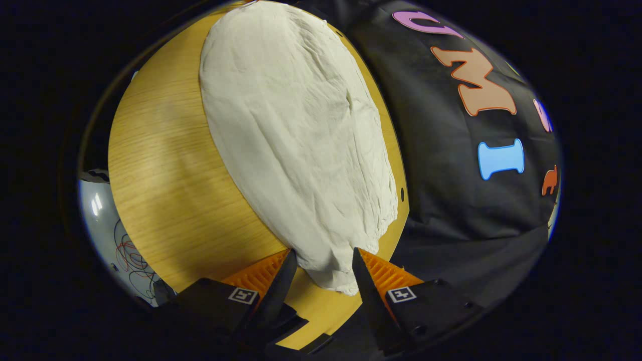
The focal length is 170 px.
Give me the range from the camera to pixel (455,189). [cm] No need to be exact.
50 cm
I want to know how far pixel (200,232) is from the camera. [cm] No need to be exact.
8 cm
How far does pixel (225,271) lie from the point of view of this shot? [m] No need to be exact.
0.09 m
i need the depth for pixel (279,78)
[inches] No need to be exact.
5 in
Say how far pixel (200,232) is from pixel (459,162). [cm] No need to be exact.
73 cm
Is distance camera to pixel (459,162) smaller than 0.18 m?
nope
